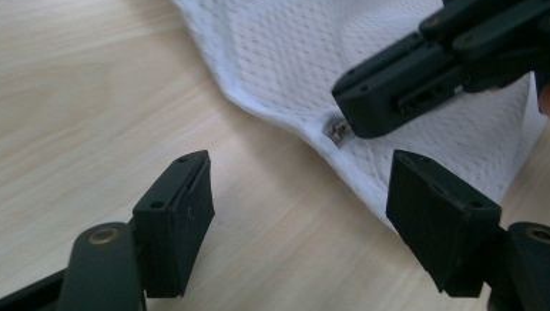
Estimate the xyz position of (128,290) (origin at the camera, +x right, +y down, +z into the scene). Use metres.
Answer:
(-0.025, 0.023, 0.051)

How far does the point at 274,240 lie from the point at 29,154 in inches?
4.27

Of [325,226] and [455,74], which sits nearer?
[455,74]

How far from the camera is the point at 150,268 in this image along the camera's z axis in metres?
0.070

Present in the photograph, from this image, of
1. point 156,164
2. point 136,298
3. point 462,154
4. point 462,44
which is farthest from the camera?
point 462,154

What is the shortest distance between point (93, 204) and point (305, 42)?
0.140 metres

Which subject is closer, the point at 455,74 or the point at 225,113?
the point at 455,74

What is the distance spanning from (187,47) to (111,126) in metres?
0.061

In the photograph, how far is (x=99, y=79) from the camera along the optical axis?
0.146 m

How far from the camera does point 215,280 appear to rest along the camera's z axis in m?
0.126

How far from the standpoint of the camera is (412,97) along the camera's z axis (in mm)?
117

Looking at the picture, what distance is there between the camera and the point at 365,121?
125mm

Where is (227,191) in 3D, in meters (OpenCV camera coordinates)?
(-0.022, 0.017, 0.143)

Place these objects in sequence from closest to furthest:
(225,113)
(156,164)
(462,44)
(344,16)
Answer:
(462,44) → (156,164) → (225,113) → (344,16)

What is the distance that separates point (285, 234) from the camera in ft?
0.467

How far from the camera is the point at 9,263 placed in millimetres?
108

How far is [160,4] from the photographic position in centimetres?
17.5

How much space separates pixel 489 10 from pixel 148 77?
0.151m

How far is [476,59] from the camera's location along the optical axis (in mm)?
108

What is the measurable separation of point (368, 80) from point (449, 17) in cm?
3.9

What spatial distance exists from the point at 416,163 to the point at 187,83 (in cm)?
11.9

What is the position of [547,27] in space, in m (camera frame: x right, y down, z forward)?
(0.085, -0.040, 0.098)

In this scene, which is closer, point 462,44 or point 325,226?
point 462,44
